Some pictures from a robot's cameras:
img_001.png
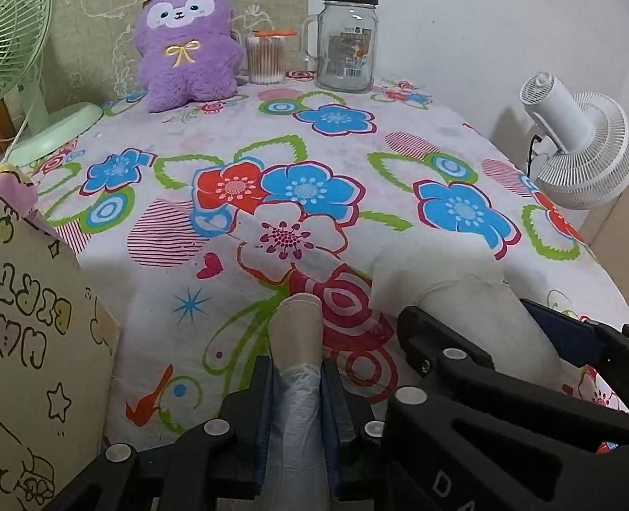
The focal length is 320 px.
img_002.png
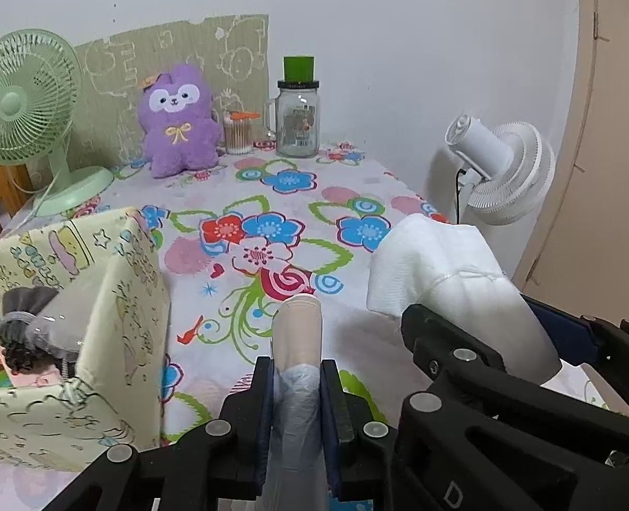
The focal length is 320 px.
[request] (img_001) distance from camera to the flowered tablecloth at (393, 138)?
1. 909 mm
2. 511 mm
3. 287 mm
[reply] 3
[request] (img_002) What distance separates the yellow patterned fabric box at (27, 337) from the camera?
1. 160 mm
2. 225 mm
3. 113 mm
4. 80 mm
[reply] 3
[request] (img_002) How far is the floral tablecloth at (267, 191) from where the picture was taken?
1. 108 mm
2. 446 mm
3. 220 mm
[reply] 2
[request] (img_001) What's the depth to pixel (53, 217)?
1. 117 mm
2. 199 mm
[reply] 2
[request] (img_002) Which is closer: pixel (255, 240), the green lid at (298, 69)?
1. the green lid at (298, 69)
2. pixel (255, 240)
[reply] 2
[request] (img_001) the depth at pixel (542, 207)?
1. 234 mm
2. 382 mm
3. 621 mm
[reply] 1
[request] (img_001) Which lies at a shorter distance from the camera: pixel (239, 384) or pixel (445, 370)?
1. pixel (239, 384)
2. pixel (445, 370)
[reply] 2
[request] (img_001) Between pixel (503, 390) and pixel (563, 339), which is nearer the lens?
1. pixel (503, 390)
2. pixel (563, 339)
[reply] 1
